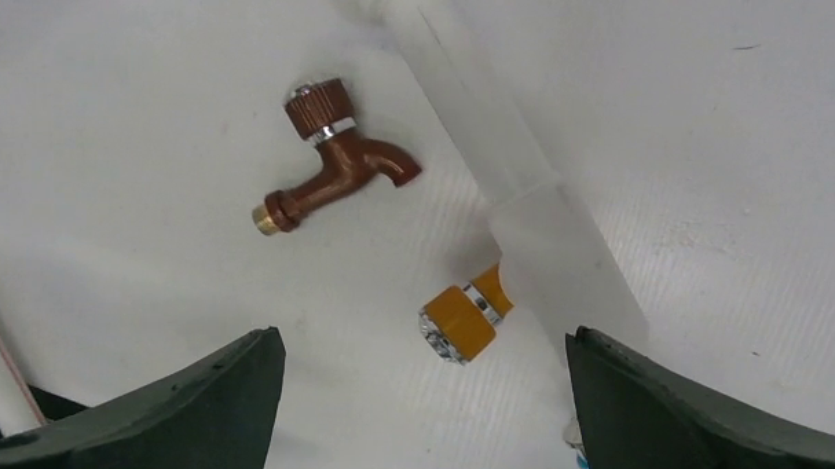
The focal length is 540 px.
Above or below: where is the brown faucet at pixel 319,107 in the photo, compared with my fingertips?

above

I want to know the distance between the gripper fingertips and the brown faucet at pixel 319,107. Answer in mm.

200 mm

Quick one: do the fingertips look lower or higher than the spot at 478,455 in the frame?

higher

